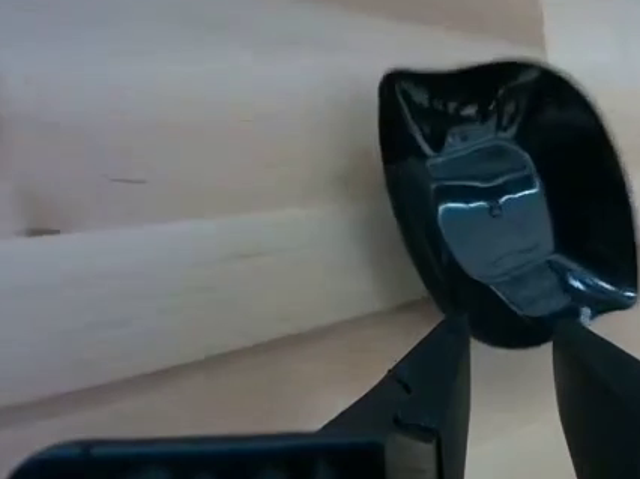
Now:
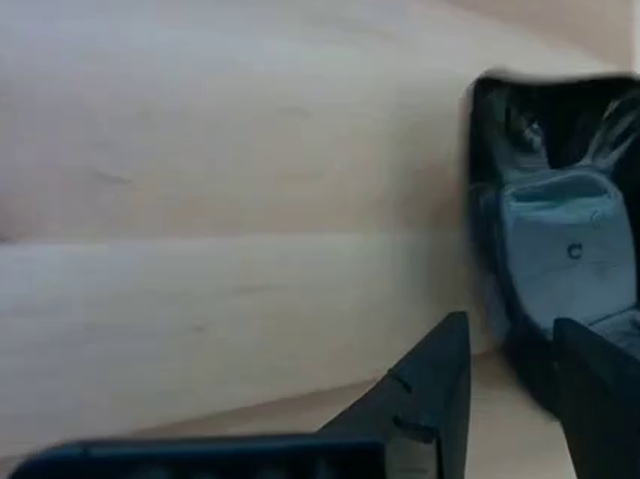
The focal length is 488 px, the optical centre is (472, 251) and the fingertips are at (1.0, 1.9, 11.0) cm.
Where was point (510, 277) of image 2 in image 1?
[442, 236]
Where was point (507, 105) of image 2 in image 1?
[414, 93]
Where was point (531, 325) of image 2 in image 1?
[464, 275]
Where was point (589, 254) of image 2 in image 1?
[508, 212]
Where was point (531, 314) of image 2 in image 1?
[464, 266]
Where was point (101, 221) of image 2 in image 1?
[119, 212]
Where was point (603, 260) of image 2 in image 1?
[520, 216]
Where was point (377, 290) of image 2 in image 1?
[337, 250]
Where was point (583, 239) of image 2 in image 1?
[501, 200]
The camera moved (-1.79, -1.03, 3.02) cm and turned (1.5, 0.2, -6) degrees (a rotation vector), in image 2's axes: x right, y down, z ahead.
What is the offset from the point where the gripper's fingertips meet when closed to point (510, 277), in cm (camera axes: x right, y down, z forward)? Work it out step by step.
Same point in image 1: (442, 236)
Lens distortion: small
Without the rotation = (442, 236) rotated by (-1.5, -0.2, 6) degrees = (441, 246)
Disparity in x = 441 - 510 = -69 px
Pixels from centre = 441 - 472 = -31 px
Depth = (focal length × move right - pixels from centre × move ahead) / disparity = (488 × (-1.79) - (-31) × 3.02) / (-69) = (-873.52 - (-93.62)) / (-69) = -779.9 / (-69) = 11.3 cm
Right of the camera = (x - centre x) × depth / focal length = (510 - 472) × 11.3 / 488 = 0.9 cm
Down from the camera = (y - centre y) × depth / focal length = (277 - 251) × 11.3 / 488 = 0.6 cm
Offset = (right, down, depth) - fingertips = (0.9, 0.6, 11.3) - (1.0, 1.9, 11.0) = (-0.1, -1.3, 0.3) cm
Between the fingers? maybe
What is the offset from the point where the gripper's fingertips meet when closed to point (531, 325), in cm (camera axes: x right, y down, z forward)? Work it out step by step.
Same point in image 1: (464, 275)
Lens distortion: small
Without the rotation = (464, 275) rotated by (-1.5, -0.2, 6) degrees = (459, 287)
Disparity in x = 459 - 531 = -72 px
Pixels from centre = 459 - 472 = -13 px
Depth = (focal length × move right - pixels from centre × move ahead) / disparity = (488 × (-1.79) - (-13) × 3.02) / (-72) = (-873.52 - (-39.26)) / (-72) = -834.26 / (-72) = 11.6 cm
Right of the camera = (x - centre x) × depth / focal length = (531 - 472) × 11.6 / 488 = 1.4 cm
Down from the camera = (y - centre y) × depth / focal length = (325 - 251) × 11.6 / 488 = 1.8 cm
Offset = (right, down, depth) - fingertips = (1.4, 1.8, 11.6) - (1.0, 1.9, 11.0) = (0.4, -0.1, 0.6) cm
Between the fingers? maybe
